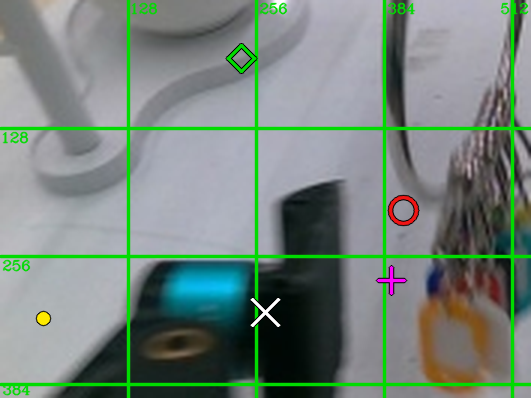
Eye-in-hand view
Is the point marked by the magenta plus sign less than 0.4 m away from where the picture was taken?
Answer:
yes
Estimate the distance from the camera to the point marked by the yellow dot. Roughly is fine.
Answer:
about 0.33 m
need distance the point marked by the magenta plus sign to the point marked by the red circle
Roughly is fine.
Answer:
about 0.04 m
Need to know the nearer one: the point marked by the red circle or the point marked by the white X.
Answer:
the point marked by the white X
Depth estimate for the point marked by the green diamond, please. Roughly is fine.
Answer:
about 0.43 m
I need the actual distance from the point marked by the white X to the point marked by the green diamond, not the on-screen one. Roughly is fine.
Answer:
about 0.36 m
